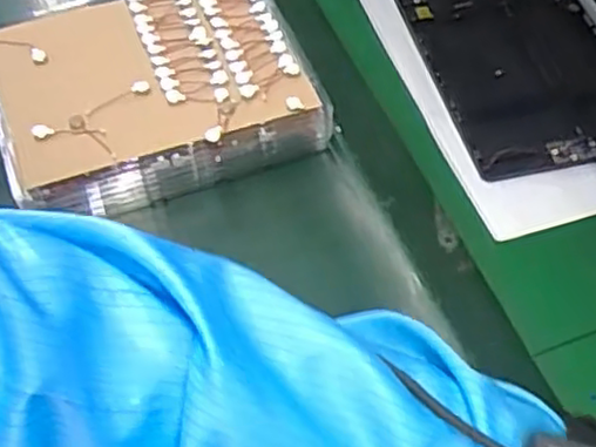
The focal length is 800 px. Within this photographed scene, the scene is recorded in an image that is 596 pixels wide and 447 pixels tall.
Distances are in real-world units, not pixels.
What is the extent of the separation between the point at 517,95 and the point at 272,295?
367 millimetres

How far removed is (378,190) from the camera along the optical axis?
1.788 feet

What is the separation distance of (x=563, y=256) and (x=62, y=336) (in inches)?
14.57

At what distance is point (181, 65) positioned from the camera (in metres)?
0.56

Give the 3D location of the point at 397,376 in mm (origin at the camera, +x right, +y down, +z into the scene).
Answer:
(42, 65, 334)

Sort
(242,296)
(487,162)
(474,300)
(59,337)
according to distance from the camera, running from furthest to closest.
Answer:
(487,162), (474,300), (242,296), (59,337)

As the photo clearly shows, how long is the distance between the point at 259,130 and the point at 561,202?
0.714 ft

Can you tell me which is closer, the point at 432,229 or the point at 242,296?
the point at 242,296

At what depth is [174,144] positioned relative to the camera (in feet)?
1.71

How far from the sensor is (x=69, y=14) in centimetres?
59.4

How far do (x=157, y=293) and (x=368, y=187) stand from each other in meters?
0.27

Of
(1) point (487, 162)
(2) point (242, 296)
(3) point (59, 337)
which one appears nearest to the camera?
(3) point (59, 337)

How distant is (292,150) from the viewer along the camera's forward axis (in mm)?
555

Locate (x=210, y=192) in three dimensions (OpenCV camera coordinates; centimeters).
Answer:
(-6.0, -2.1, 55.1)

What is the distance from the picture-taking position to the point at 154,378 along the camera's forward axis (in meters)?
0.29

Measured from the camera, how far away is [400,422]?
32.2 centimetres

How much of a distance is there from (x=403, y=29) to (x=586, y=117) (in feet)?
0.55

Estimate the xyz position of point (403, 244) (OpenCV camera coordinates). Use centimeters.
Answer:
(6.9, 1.4, 52.3)

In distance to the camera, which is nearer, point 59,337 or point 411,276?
point 59,337

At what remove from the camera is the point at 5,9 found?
25.86 inches

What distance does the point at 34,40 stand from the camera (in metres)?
0.58

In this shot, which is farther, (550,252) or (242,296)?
(550,252)

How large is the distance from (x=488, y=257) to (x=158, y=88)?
0.25 meters
